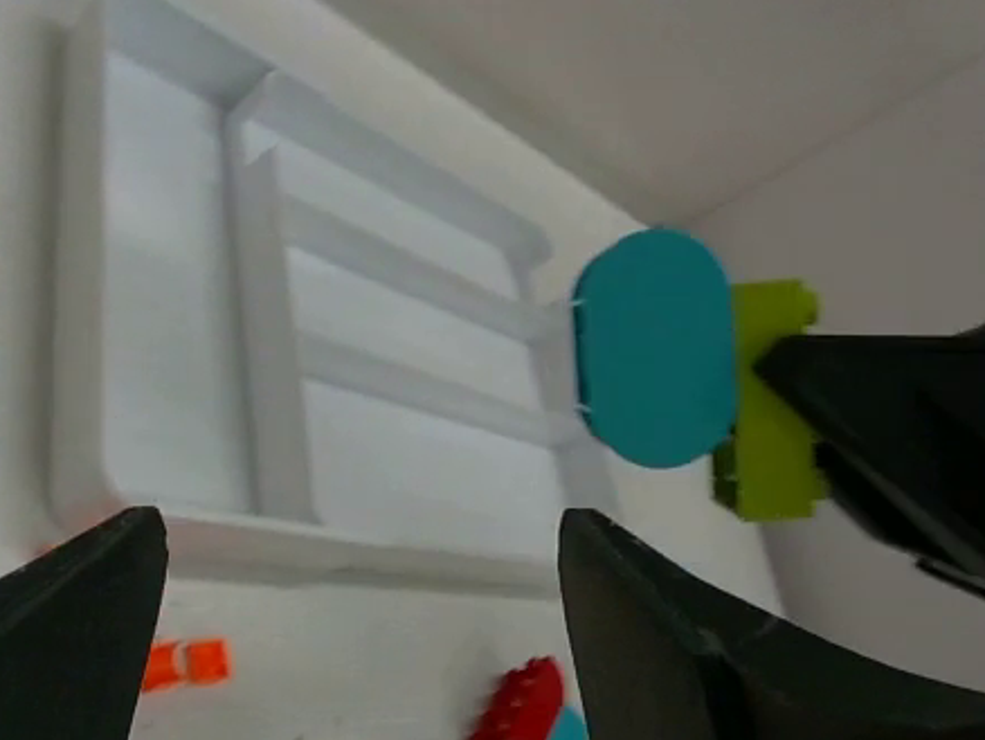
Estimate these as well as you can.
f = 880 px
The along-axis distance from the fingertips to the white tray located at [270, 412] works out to 0.175 m.
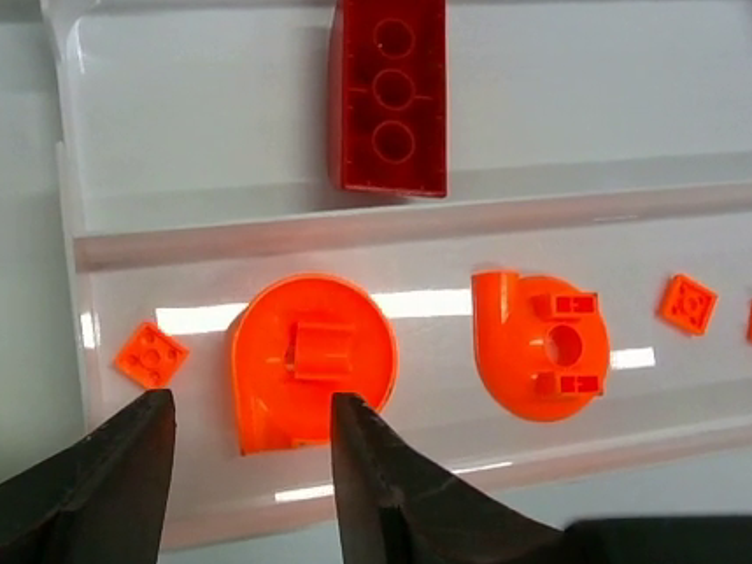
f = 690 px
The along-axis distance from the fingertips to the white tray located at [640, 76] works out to 0.140 m.
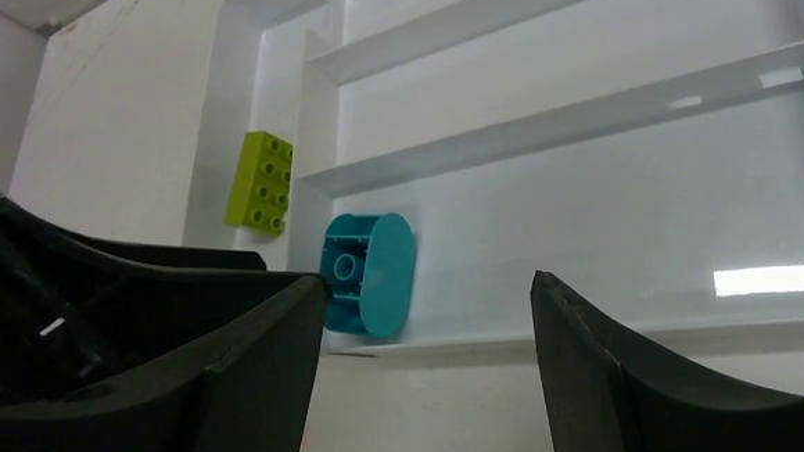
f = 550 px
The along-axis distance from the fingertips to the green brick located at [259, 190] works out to 0.158 m.
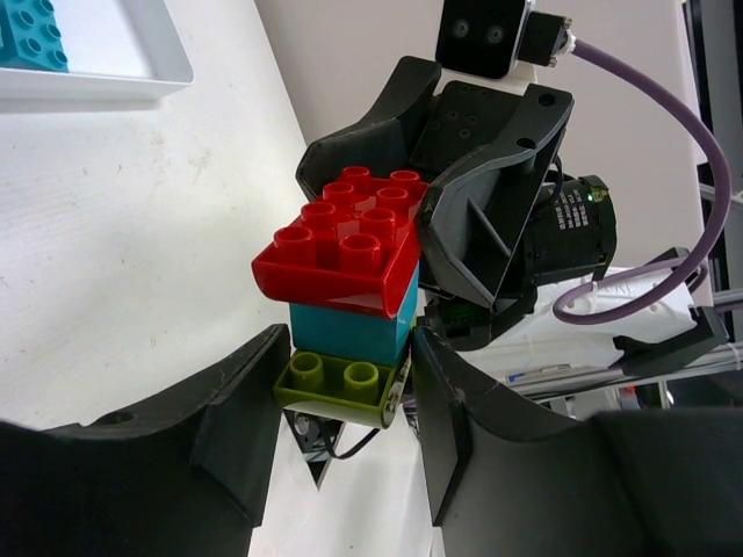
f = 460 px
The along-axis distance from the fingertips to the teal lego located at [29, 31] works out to 0.197 m.
